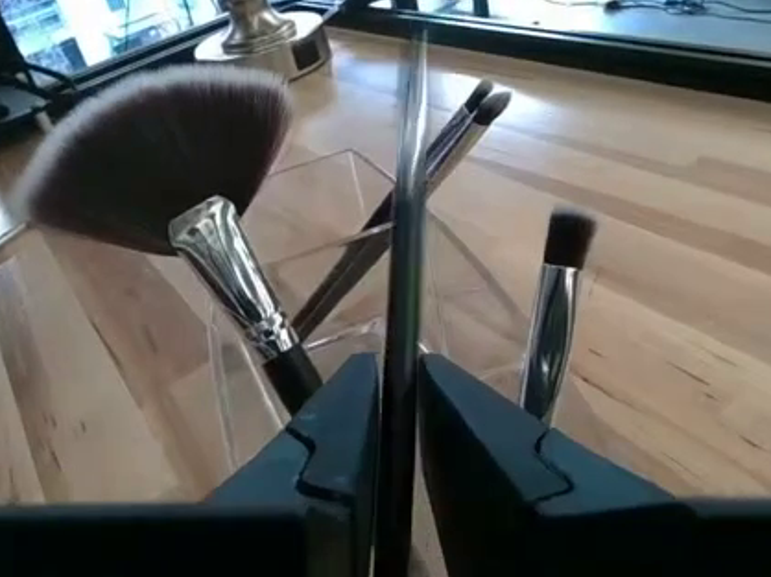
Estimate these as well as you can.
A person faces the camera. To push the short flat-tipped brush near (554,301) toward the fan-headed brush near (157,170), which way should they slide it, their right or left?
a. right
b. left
a.
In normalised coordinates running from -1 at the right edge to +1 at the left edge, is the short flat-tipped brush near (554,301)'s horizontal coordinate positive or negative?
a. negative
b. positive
a.
